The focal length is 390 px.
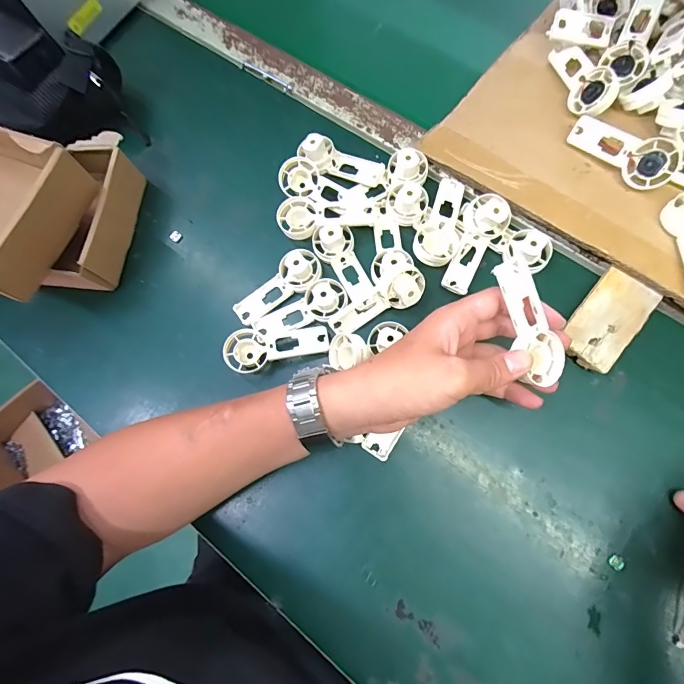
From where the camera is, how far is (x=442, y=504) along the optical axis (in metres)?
0.328

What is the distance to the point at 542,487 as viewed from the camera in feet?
1.057

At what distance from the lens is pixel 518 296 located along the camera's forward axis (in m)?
0.267

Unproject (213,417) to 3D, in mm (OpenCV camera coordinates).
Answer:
(-93, 55, 284)

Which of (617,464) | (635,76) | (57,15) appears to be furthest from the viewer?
(57,15)

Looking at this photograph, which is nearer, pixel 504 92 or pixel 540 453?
pixel 540 453

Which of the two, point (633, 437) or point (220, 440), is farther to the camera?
point (633, 437)

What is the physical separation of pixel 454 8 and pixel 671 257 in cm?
44.0

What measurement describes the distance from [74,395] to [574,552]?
48.8 centimetres

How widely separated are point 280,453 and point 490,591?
0.201 m

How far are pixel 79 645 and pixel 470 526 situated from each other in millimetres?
277

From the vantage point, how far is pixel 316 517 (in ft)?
1.099

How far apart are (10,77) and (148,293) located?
13.13 inches

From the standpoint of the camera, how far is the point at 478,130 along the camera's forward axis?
39.6 cm

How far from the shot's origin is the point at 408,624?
0.308m

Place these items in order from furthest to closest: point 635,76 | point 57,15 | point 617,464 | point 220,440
point 57,15 → point 635,76 → point 617,464 → point 220,440

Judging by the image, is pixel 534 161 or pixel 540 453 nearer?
pixel 540 453

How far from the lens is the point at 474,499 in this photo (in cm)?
32.5

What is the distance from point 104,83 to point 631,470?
0.636 m

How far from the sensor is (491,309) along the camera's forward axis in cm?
27.9

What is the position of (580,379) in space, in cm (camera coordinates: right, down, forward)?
(20.6, 3.2, 33.8)

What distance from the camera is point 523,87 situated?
40.2cm

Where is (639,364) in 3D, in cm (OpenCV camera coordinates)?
(25.6, 1.9, 33.5)
